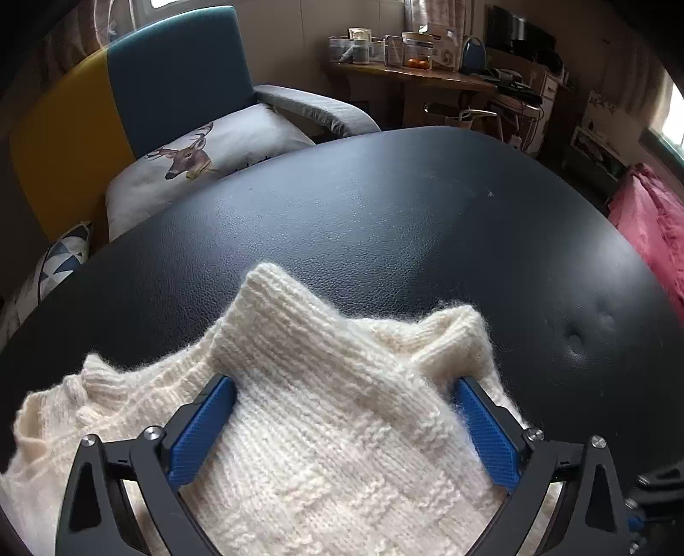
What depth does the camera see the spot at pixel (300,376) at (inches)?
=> 3.8 in.
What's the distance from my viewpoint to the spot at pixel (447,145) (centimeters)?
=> Around 25.7 cm.
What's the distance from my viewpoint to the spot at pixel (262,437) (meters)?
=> I'd say 0.092 m.
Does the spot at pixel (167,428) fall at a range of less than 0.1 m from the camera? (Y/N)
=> Y
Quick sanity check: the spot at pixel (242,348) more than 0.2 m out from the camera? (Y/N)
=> N
